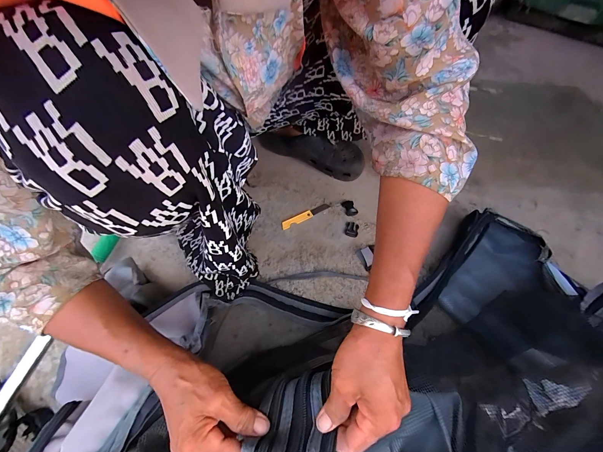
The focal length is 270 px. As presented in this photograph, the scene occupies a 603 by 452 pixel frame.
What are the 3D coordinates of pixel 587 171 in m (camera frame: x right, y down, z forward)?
(0.735, -0.140, 0.677)

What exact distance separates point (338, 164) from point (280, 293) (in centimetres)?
30.5

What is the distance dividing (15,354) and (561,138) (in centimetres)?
135.9

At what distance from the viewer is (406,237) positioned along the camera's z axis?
247 mm

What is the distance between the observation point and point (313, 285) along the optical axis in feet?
1.598

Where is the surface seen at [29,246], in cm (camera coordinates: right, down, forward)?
(-23.2, 1.8, 22.8)

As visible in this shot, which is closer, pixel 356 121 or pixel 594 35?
pixel 356 121

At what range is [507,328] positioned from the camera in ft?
1.357

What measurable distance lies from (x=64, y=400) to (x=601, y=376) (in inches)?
29.18

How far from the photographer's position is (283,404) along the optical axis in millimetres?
279

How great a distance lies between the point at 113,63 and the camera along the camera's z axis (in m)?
0.121

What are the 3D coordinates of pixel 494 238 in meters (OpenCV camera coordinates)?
(0.386, 0.025, 0.527)

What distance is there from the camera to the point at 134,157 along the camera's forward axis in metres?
0.135

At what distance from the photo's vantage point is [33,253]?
23.2cm

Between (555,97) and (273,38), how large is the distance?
3.229 feet

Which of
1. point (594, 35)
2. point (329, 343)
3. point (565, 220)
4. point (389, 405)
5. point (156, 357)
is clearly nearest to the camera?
point (389, 405)

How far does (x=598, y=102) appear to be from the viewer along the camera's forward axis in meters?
0.792

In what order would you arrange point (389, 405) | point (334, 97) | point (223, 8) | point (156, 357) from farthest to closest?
point (334, 97) > point (156, 357) > point (389, 405) > point (223, 8)

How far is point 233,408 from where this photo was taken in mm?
254

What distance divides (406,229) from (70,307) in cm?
33.7

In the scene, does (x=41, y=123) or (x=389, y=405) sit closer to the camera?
(x=41, y=123)

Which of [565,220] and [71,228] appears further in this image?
[565,220]

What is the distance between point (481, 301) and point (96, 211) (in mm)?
536
